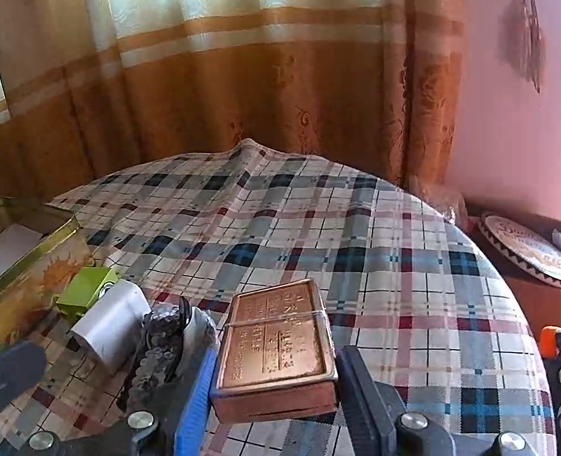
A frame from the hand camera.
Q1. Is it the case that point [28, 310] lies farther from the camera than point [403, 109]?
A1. no

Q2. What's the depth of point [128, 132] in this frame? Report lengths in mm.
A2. Point [128, 132] sits about 683 mm away.

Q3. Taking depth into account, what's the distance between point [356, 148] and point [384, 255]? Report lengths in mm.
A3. Just about 451 mm.

